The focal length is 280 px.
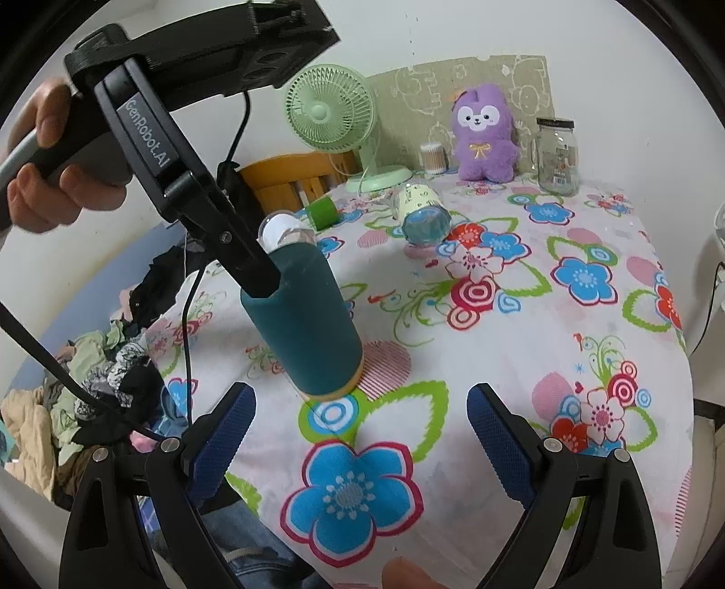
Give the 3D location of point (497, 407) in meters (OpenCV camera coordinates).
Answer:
(0.050, 0.036, 0.089)

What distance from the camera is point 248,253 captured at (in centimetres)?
10.6

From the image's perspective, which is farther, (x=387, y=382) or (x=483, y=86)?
(x=483, y=86)

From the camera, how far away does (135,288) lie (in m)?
0.975

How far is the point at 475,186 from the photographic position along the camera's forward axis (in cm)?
47.7

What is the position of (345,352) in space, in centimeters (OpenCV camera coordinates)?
(-1.1, 3.0, 19.2)

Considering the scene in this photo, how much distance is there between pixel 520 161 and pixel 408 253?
1.396 feet

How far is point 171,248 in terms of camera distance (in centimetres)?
114.0

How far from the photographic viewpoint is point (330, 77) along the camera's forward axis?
1.350 feet

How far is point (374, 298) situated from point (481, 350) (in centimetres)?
12.6

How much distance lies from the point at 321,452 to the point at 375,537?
7.2 cm

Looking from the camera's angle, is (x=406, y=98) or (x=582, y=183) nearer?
(x=582, y=183)

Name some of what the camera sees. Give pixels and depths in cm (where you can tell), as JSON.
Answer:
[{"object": "glass jar", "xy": [557, 156]}, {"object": "green cap", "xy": [322, 212], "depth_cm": 46.8}, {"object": "purple plush", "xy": [484, 134], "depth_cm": 42.6}, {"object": "pale label", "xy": [415, 198], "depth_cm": 32.0}, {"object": "green fan", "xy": [333, 116], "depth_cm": 46.7}]

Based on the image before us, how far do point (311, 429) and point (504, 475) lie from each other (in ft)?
0.489

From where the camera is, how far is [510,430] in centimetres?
7.6

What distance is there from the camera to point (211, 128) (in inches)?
37.69

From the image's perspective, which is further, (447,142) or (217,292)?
(447,142)

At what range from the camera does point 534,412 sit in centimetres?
15.0
